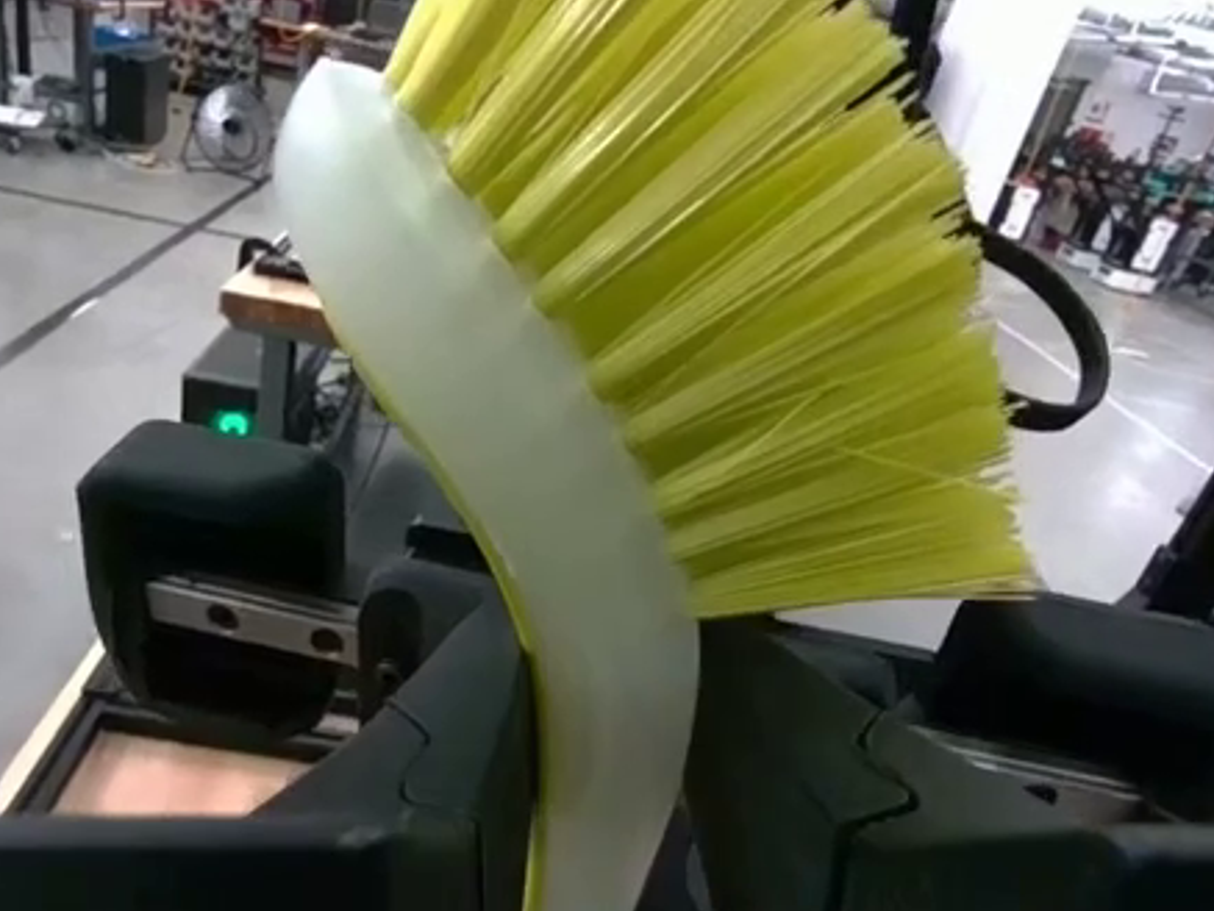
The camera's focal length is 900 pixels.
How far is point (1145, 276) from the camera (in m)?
4.87
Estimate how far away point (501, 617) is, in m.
0.09
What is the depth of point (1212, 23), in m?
4.33
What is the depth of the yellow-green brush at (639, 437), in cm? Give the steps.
Physical span ≈ 5.2 cm
Endpoints: (451, 497), (983, 330)
Apparent span = √((983 - 451)² + (497 - 330)²) = 558 px
Distance = focal length · physical span / apparent span = 900 · 5.2 / 558 = 8.4 cm
